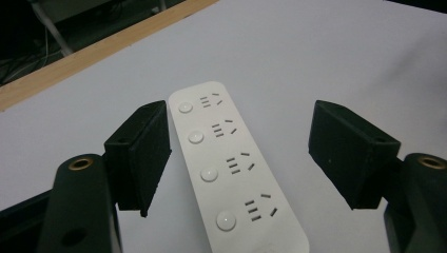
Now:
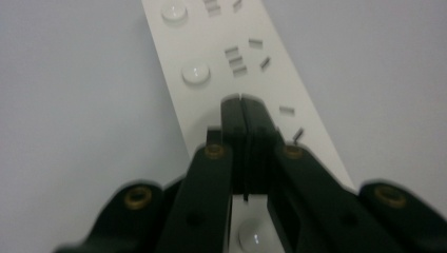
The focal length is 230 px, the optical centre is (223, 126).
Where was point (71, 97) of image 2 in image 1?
hidden
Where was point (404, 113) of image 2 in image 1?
hidden
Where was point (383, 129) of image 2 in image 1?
[312, 168]
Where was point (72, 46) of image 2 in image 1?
hidden
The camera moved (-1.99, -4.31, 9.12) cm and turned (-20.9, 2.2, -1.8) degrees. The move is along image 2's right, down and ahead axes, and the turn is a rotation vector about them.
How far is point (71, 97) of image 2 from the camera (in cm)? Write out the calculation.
Same point in image 1: hidden, so can't triangulate
Estimated depth ~ 15.4 cm
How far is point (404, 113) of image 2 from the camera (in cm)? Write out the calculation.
Same point in image 1: hidden, so can't triangulate
Estimated depth ~ 14.6 cm
